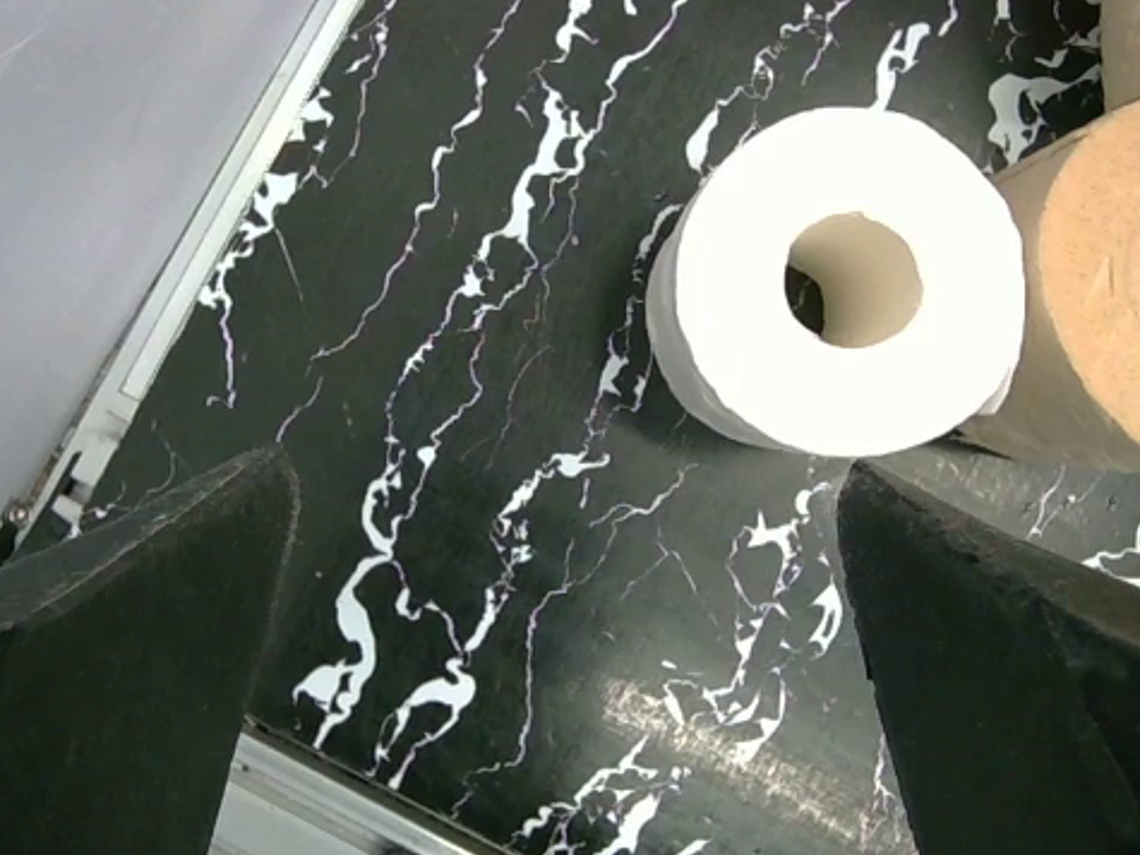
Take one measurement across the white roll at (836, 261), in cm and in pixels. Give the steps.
Actual size ≈ 10.2 cm
Edges: (836, 109), (836, 455)
Apparent size = 455 − 109 = 346 px
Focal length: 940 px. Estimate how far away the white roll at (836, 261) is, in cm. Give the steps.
Depth = focal length × actual size ÷ apparent size = 940 × 10.2 ÷ 346 = 27.7 cm
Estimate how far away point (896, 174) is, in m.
0.277
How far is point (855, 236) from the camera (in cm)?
29.2
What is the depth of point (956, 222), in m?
0.276
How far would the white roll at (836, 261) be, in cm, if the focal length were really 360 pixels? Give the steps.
Depth = focal length × actual size ÷ apparent size = 360 × 10.2 ÷ 346 = 10.6 cm
